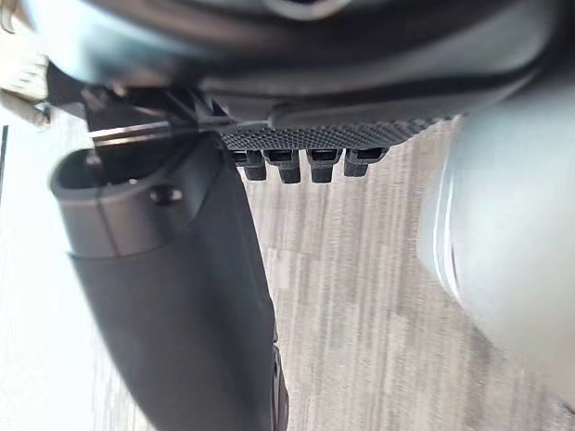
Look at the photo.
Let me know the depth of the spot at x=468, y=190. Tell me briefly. Roughly 0.07m.
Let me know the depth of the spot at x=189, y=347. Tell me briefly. Roughly 0.05m.
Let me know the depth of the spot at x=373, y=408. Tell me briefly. Roughly 0.65m.
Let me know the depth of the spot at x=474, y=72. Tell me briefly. Roughly 0.04m.
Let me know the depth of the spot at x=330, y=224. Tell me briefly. Roughly 0.75m.
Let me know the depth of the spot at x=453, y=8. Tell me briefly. Roughly 0.04m.
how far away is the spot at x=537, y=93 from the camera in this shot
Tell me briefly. Maybe 0.05m.
